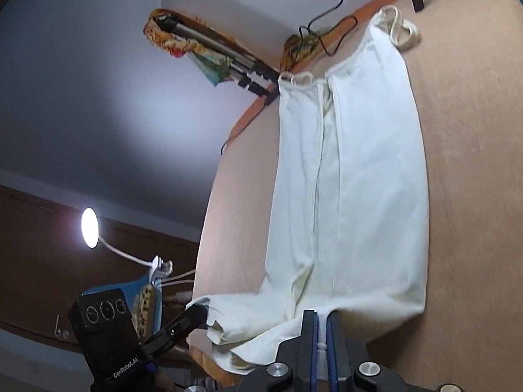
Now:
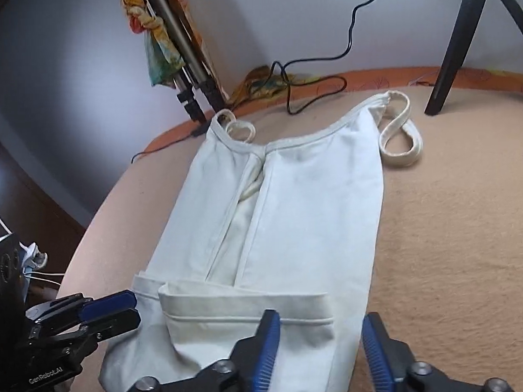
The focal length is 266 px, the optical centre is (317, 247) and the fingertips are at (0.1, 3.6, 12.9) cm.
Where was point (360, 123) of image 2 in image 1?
[372, 35]
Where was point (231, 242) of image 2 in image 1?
[328, 139]
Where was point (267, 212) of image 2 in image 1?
[344, 109]
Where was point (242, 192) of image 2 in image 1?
[323, 108]
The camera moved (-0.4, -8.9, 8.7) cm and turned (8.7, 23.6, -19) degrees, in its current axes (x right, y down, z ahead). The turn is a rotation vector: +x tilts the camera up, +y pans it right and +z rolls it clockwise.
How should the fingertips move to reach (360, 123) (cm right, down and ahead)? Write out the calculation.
Match in image 1: (372, 35)
Lens distortion: too large to triangulate
Depth ~ 20.0 cm
Right of the camera ~ 3.5 cm
Down from the camera ~ -10.1 cm
Offset = (right, down, depth) - fingertips = (3.5, -10.1, 20.0) - (0.1, 3.6, 12.9) = (3.4, -13.7, 7.1) cm
Between the fingers? no
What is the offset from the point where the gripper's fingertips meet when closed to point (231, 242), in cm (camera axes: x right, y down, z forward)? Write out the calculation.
Match in image 1: (328, 139)
Lens distortion: too large to triangulate
Depth ~ 20.3 cm
Right of the camera ~ -6.8 cm
Down from the camera ~ -0.4 cm
Offset = (right, down, depth) - fingertips = (-6.8, -0.4, 20.3) - (0.1, 3.6, 12.9) = (-6.9, -4.0, 7.4) cm
Between the fingers? no
